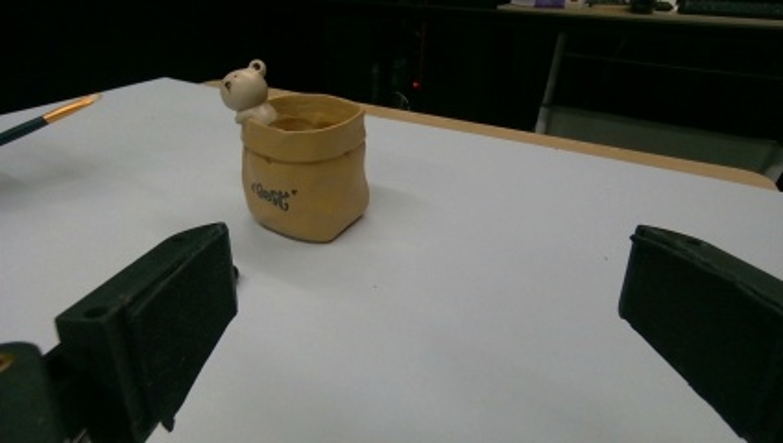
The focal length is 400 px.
how far away is the table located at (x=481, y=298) from the camera in this shot
Give it in m. Answer in a sentence.
Its depth is about 0.219 metres.

Ignore everything else; how wide is the tan pot? Give it in m. Tell me briefly.
Best guess: 0.078 metres.

Tell me the distance between the table and the tan pot located at (x=305, y=170). Give it in m. Answer in a sentence.
My estimate is 0.122 metres.

